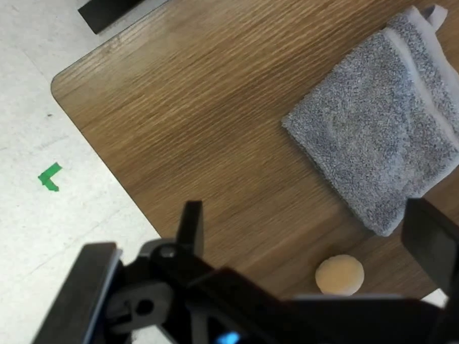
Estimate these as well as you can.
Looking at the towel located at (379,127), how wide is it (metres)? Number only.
0.171

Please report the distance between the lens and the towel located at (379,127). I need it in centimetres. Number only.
39.4

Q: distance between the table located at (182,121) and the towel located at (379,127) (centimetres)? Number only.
20.7

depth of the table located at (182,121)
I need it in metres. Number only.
0.380

